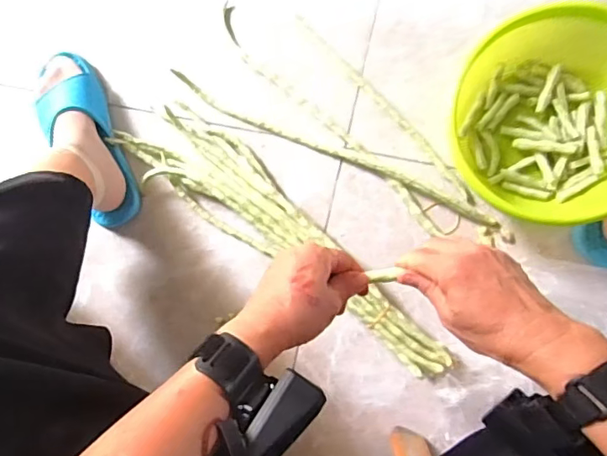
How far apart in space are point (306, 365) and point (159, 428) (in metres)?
0.404

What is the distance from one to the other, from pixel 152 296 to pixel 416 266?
40.1 cm

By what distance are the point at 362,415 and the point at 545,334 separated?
36.9cm

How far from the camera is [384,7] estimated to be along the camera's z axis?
0.723 m

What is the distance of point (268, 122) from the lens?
2.333ft

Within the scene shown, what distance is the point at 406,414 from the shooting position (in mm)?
700

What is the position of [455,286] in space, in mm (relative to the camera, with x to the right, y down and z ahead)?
(107, 45, 404)

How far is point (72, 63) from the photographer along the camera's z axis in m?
0.678

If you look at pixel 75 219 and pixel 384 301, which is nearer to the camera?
pixel 75 219

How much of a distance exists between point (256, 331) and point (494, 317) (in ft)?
0.555

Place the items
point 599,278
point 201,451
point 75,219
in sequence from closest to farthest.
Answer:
point 201,451
point 75,219
point 599,278

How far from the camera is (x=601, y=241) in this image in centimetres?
69.7

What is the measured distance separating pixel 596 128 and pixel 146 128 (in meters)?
0.565

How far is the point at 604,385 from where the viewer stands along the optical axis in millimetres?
351

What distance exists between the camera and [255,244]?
70.4cm

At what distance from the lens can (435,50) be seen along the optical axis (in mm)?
726

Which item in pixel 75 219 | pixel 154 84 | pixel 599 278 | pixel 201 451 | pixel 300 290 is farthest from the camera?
pixel 154 84

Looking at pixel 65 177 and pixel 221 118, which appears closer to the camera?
pixel 65 177

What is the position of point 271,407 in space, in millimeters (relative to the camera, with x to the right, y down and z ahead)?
(-23, 123, 345)

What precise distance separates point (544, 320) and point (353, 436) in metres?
0.384

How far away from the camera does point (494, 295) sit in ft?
1.298

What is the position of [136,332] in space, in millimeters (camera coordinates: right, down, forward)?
(-240, 148, 695)
